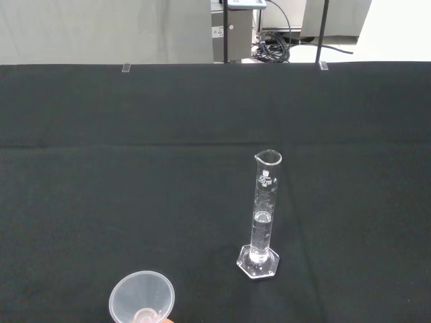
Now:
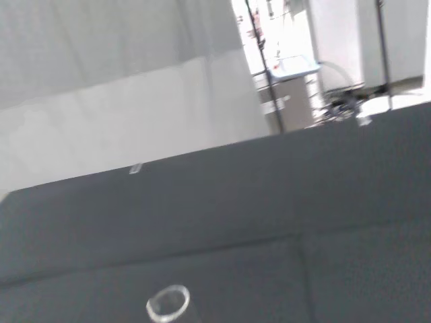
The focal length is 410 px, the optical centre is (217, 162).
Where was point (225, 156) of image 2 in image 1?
[213, 72]
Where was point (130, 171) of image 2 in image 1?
[122, 70]
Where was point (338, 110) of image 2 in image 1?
[269, 48]
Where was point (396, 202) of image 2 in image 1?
[347, 130]
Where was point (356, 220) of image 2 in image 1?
[320, 138]
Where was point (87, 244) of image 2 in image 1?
[101, 123]
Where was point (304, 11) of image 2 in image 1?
out of view
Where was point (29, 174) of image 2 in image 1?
out of view
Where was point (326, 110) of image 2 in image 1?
[258, 46]
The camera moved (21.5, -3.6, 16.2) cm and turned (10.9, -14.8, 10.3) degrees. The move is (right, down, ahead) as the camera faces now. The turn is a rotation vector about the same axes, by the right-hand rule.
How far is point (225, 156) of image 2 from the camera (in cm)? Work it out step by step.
In image 1: (213, 72)
Lens distortion: small
Corrected for the turn = (213, 72) rotated by (-10.9, 14.8, -10.3) degrees = (310, 143)
Shift in x = 310 - 225 = 85 px
Pixels from centre = 310 - 217 = 93 px
Depth = (focal length * move right - pixels from centre * move ahead) / shift = (410 * 21.5 - 93 * 16.2) / 85 = (8815 - 1506.6) / 85 = 7308.4 / 85 = 86.0 cm
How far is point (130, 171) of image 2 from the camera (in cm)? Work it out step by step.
In image 1: (122, 70)
Lens distortion: small
Corrected for the turn = (122, 70) rotated by (-10.9, 14.8, -10.3) degrees = (223, 159)
Shift in x = 223 - 130 = 93 px
Pixels from centre = 223 - 217 = 6 px
Depth = (focal length * move right - pixels from centre * move ahead) / shift = (410 * 21.5 - 6 * 16.2) / 93 = (8815 - 97.2) / 93 = 8717.8 / 93 = 93.7 cm
